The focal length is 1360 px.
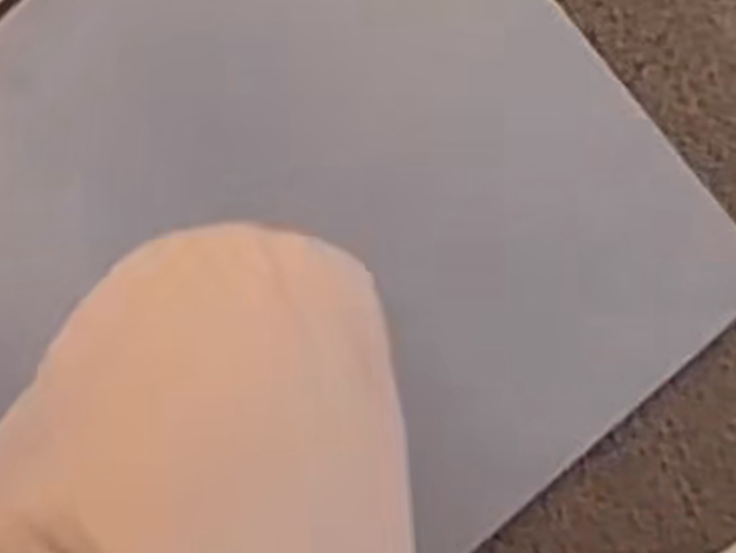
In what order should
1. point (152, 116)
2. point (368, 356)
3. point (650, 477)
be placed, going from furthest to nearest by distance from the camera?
1. point (650, 477)
2. point (152, 116)
3. point (368, 356)

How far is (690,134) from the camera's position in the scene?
23.60 inches

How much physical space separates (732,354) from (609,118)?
0.125 m

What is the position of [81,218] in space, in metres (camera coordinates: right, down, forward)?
(-0.120, -0.024, 0.566)

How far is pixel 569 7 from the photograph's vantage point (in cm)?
58.1

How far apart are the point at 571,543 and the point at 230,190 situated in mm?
224

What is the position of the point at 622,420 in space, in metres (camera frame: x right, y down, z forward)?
(0.113, 0.064, 0.619)

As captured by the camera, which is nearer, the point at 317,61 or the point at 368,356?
the point at 368,356

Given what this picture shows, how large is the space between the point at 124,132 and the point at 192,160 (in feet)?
0.103

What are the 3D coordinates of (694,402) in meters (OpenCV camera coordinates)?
(0.146, 0.056, 0.622)

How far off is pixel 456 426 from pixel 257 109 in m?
0.166

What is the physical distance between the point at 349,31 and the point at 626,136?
12.5cm

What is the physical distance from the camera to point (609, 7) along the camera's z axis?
0.583 meters

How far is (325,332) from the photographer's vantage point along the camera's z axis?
0.425 metres

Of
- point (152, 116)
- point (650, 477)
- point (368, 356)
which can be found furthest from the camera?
point (650, 477)

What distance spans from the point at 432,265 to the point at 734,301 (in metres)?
0.134

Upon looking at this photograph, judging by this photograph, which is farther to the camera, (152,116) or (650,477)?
(650,477)

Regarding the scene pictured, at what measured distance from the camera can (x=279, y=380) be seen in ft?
1.355

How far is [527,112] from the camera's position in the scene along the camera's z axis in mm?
584

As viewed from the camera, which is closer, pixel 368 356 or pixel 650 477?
pixel 368 356

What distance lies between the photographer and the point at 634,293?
0.604 meters

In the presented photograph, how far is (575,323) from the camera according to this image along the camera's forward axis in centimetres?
60.7

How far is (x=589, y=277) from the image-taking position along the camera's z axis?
0.602 meters
